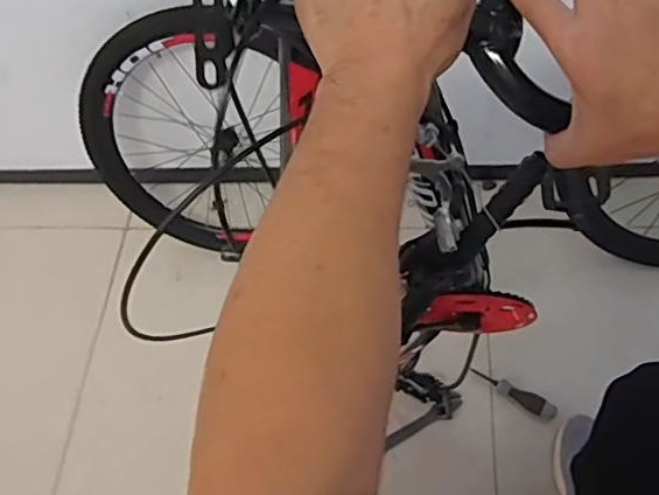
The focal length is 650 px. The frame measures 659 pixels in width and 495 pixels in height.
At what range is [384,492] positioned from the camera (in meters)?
1.124

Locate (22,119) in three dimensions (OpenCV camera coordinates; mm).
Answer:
(-653, -274, 1429)

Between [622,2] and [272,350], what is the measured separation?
29.2cm

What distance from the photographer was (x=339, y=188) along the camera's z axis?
0.316 meters

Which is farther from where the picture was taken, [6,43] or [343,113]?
[6,43]

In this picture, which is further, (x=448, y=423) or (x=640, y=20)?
(x=448, y=423)

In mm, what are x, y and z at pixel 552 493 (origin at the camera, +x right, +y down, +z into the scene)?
(377, 414, 1079)

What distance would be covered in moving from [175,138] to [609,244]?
88.1cm

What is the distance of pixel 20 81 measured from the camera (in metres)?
1.317

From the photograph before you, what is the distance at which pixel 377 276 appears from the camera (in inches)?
12.17

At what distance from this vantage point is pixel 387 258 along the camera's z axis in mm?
321

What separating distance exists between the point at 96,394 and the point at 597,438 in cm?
100.0

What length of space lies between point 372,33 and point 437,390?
936 millimetres

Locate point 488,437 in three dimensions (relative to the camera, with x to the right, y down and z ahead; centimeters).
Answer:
(28.6, 34.0, 115.5)

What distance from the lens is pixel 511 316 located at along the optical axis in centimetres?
81.3

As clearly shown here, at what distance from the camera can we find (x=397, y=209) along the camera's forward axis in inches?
13.17

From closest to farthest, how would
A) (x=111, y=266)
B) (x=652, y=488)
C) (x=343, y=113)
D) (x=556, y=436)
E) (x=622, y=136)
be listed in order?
(x=343, y=113) → (x=622, y=136) → (x=652, y=488) → (x=556, y=436) → (x=111, y=266)

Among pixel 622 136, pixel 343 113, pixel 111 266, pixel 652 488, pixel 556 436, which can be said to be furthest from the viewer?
pixel 111 266

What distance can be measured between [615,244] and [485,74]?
96.5 centimetres

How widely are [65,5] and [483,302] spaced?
858 mm

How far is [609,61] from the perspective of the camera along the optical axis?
370mm

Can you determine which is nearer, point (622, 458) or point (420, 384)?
point (622, 458)

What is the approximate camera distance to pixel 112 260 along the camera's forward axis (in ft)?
4.983
